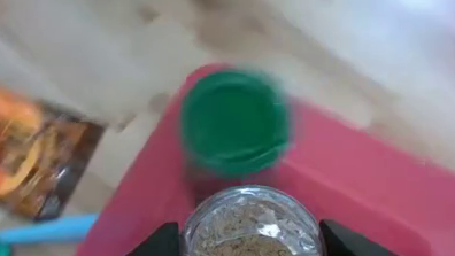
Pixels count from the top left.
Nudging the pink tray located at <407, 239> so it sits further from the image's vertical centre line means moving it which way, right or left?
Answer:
right
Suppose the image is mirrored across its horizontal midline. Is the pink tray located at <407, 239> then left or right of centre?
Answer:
right
